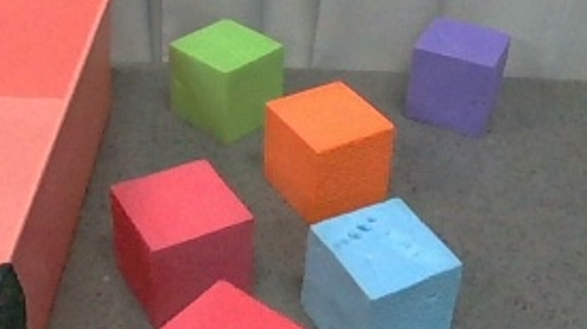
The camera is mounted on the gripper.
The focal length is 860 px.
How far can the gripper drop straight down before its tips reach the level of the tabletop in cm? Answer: 27.7
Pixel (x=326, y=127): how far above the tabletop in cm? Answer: 6.3
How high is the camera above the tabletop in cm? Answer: 34.8
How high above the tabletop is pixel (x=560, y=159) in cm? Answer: 0.0
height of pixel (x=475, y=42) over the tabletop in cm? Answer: 6.8
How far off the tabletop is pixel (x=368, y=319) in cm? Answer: 4.3
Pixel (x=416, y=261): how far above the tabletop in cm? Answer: 5.8
